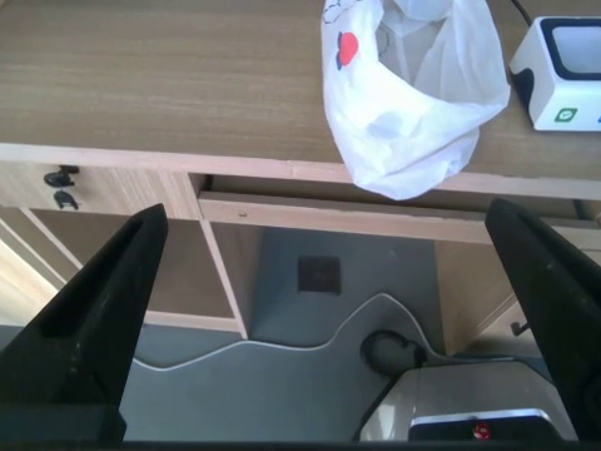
Input: With the surface at column 24, row 400 as zero, what's the depth of the surface at column 189, row 155 in inches?
Output: 13.4 inches
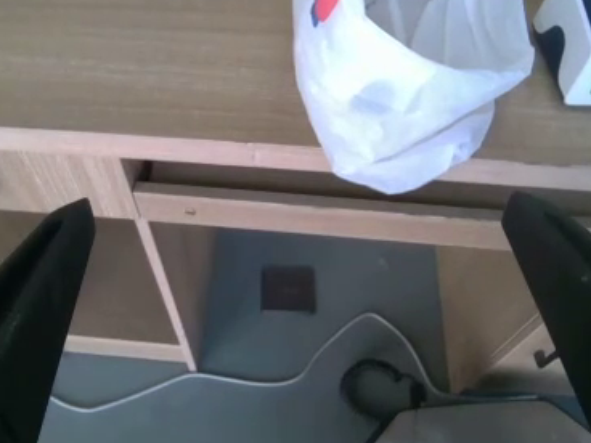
Input: With the surface at column 360, row 34 as zero, what's the depth of the surface at column 328, row 352 in inches?
Output: 27.3 inches
